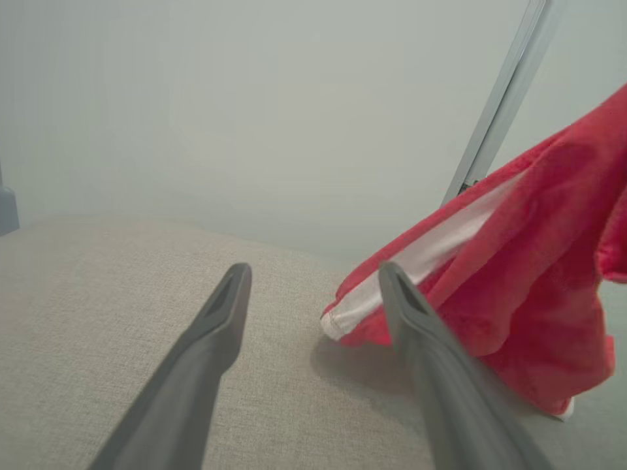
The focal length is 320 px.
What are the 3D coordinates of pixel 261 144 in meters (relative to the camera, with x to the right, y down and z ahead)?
(-0.108, -0.187, 0.668)

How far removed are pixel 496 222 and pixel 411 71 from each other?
1.835 ft

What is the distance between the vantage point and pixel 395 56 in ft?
1.99

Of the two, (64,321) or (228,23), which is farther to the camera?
(228,23)

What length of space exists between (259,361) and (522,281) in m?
0.20

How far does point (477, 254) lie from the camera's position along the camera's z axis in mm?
173

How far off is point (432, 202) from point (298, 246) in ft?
1.07

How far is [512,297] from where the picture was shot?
0.652 ft

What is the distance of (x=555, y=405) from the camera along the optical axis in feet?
0.91

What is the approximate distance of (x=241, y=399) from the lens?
0.23 metres

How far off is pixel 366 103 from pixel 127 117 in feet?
1.56

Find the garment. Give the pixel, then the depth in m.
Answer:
(555, 247), 0.166 m

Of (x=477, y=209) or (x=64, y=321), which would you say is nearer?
(x=477, y=209)

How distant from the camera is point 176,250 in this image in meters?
0.39

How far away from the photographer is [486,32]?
0.59 metres

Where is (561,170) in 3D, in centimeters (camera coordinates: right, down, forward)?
(11.7, -3.1, 14.8)

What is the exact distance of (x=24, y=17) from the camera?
1.794 ft
